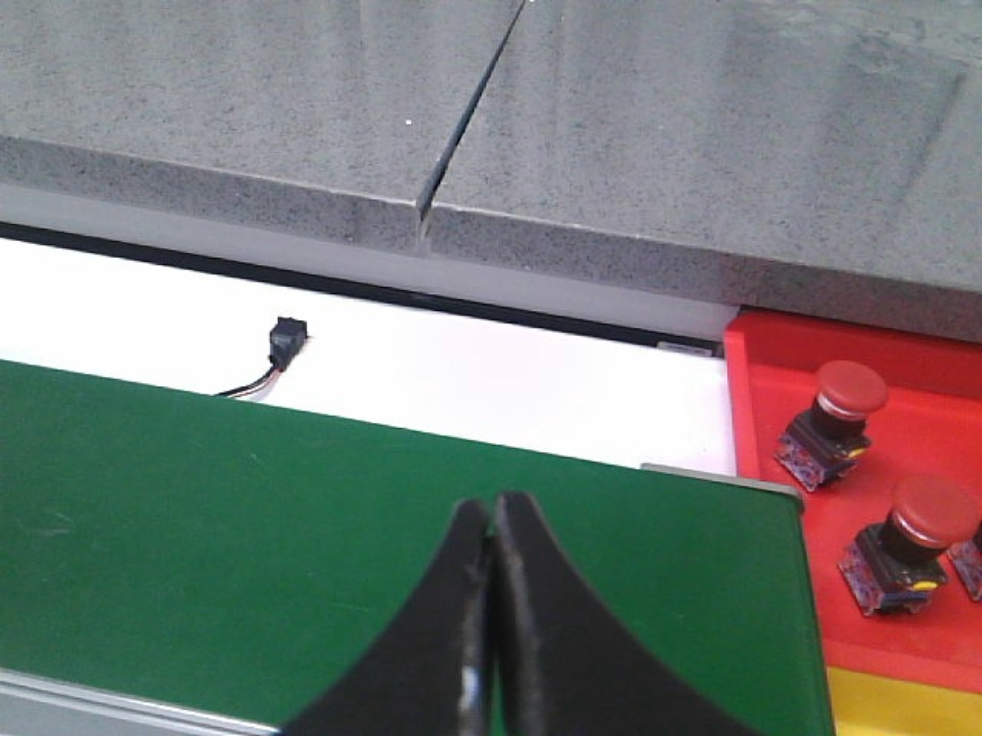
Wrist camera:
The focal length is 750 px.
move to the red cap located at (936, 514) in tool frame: 20.4 cm right / 12.4 cm down / 20.8 cm forward.
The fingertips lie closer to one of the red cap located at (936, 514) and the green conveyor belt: the green conveyor belt.
